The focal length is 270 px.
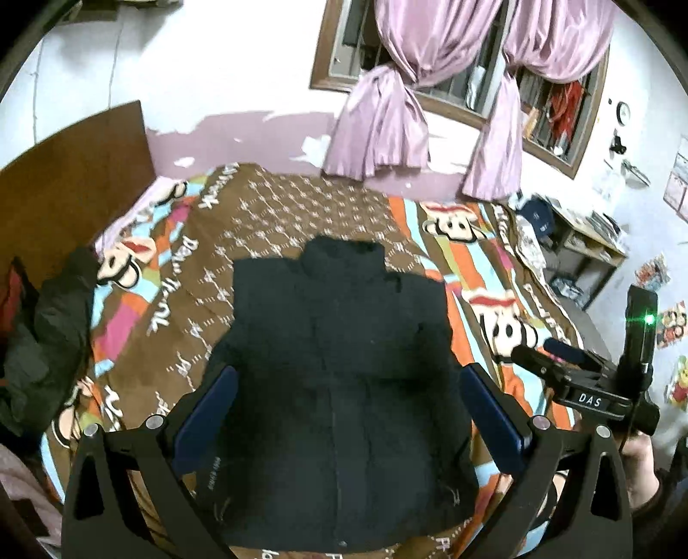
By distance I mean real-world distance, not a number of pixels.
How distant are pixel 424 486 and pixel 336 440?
0.583 feet

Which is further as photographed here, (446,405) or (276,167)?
(276,167)

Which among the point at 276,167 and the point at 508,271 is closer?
the point at 508,271

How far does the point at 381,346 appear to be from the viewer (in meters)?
0.519

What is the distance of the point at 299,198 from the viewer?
102.2 centimetres

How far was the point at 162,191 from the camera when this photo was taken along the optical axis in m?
0.992

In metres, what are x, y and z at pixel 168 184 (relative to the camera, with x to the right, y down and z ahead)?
(-0.924, -0.541, 1.062)

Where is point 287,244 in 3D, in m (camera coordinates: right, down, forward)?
(-0.170, -0.130, 0.745)

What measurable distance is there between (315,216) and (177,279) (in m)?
0.544

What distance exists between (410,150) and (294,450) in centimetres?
124.1

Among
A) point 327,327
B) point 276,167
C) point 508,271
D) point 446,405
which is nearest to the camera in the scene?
point 446,405

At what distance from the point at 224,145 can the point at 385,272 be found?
106.2 cm

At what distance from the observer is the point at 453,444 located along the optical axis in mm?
392

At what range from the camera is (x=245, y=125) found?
3.363ft

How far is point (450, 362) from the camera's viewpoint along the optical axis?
0.505 meters

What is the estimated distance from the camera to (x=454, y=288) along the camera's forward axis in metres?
0.794

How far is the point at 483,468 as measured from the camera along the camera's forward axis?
14.86 inches
